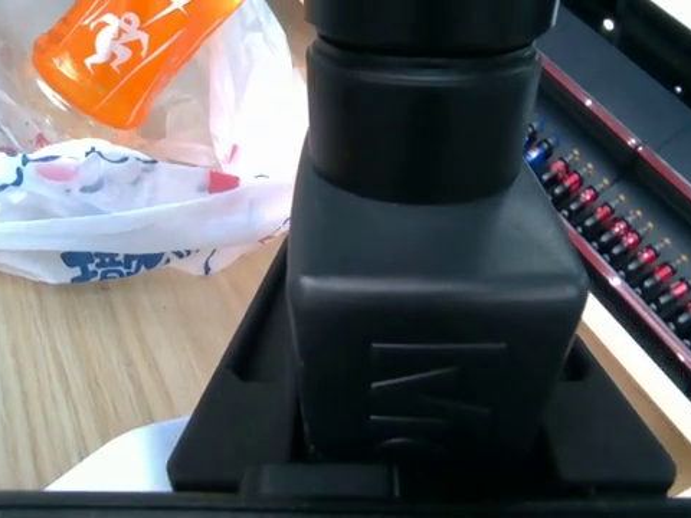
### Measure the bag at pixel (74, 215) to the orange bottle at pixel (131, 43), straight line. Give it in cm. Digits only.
14.0

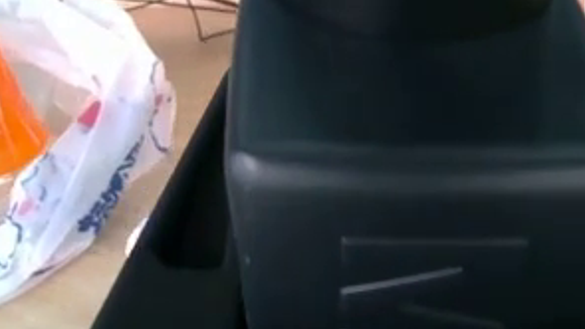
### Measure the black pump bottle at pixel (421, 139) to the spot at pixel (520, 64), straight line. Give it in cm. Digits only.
1.5

